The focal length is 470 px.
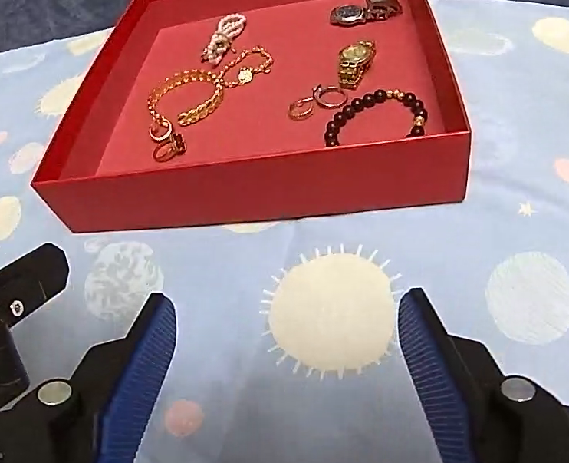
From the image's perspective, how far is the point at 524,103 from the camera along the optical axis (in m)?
0.27

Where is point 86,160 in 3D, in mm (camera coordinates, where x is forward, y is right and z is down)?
(301, -136, -46)

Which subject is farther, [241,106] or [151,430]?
[241,106]

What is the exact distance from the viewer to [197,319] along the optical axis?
0.769ft

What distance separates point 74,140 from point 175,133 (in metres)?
0.07

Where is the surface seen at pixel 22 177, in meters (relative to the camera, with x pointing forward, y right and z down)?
(0.331, -0.207, -0.037)

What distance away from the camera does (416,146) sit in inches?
8.02

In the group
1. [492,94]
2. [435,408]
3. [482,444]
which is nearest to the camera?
[482,444]

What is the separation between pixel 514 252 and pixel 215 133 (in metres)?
0.20

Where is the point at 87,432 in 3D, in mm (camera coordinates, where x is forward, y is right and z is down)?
(72, -34, 36)

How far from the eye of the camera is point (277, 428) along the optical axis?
0.639 ft

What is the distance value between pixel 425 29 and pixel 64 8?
2.940 feet

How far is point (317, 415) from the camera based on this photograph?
19.5 centimetres

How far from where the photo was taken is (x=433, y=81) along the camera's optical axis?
0.924 feet

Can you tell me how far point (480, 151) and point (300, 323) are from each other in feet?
0.46

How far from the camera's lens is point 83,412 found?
3.00 inches

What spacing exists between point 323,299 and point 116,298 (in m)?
0.11

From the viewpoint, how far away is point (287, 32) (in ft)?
1.18

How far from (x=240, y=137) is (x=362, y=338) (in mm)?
157

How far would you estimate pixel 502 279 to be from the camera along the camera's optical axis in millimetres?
210

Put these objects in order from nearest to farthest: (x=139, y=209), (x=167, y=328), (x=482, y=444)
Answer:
(x=482, y=444), (x=167, y=328), (x=139, y=209)

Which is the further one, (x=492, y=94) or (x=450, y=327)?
(x=492, y=94)
